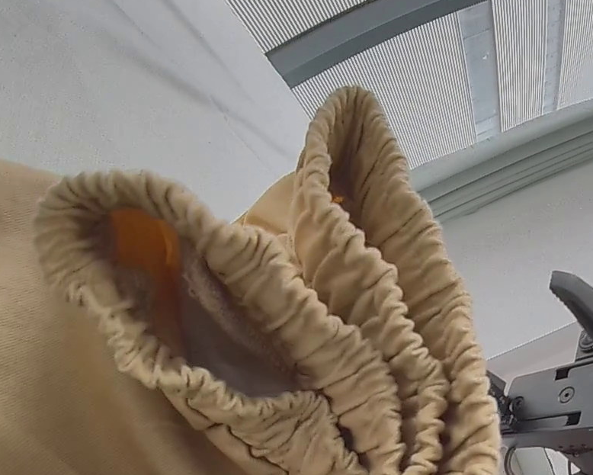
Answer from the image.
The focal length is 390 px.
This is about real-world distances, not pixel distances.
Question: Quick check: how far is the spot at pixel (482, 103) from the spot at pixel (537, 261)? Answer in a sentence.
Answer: Taking depth into account, the spot at pixel (482, 103) and the spot at pixel (537, 261) are 80.9 cm apart.

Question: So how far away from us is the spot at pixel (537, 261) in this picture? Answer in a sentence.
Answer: From the lens, the spot at pixel (537, 261) is about 172.1 cm away.

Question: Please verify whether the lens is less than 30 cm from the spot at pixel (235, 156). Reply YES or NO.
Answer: NO

